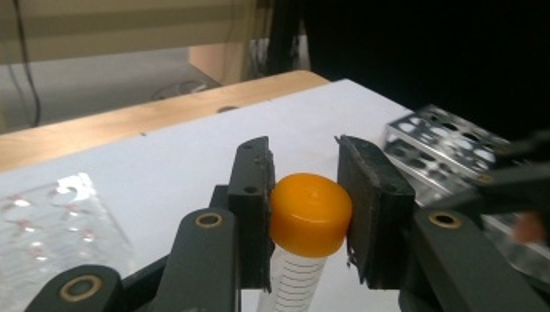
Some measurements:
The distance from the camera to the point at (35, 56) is 1.278 metres.
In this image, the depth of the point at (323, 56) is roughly 1.488 metres.
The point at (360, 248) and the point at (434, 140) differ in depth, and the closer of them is the point at (360, 248).
